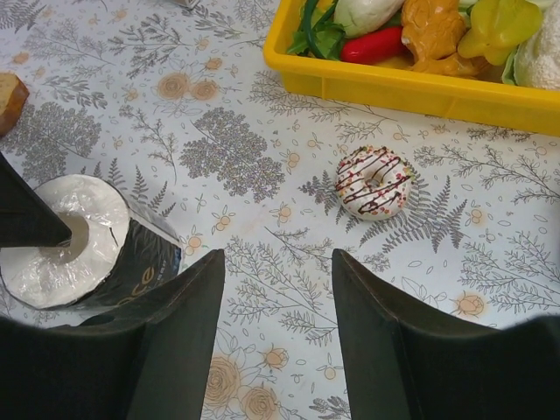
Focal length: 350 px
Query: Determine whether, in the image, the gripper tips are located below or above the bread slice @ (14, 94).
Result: The gripper tips appear below the bread slice @ (14, 94) in the image.
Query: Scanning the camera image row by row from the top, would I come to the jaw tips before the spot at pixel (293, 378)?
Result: Yes.
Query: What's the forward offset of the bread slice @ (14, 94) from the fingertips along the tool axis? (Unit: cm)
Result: Close to 29.1cm.
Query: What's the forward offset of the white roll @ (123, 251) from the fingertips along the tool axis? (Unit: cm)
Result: Close to 5.2cm.
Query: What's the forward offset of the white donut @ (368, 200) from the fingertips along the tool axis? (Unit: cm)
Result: Close to 12.0cm.
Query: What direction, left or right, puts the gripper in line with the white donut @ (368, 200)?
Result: Easy: right.
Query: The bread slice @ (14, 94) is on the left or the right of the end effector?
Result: Left.
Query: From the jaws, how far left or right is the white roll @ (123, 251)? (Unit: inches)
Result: Just about 4.3in left.
